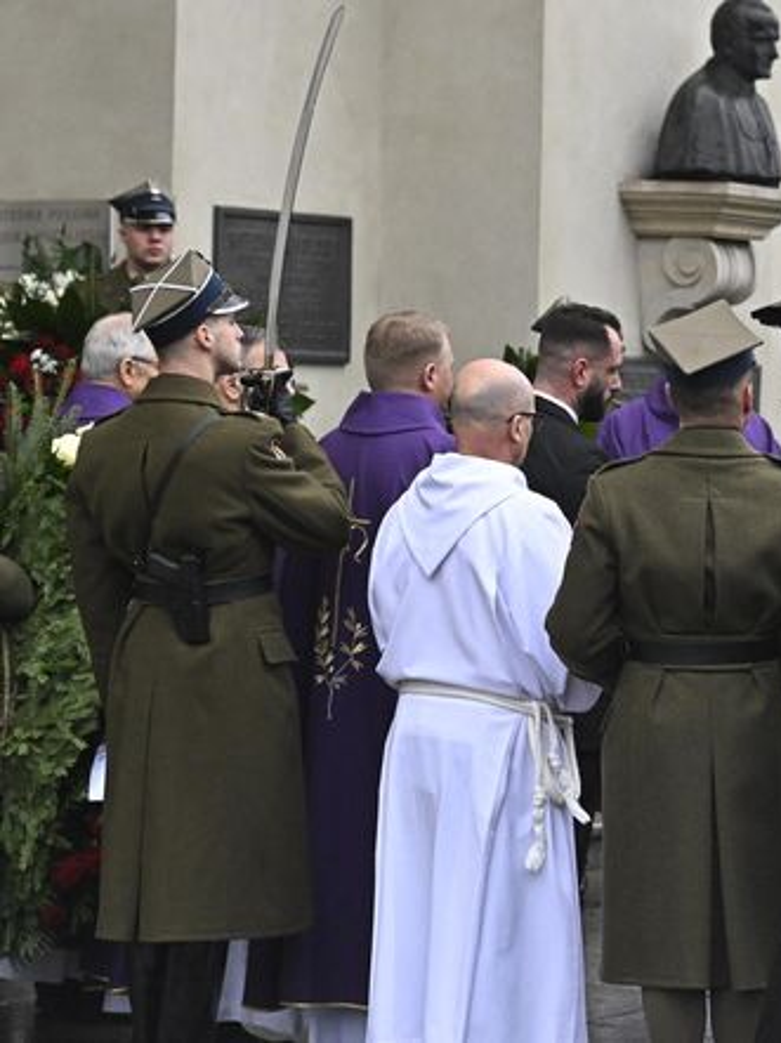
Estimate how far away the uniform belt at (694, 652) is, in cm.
752.0
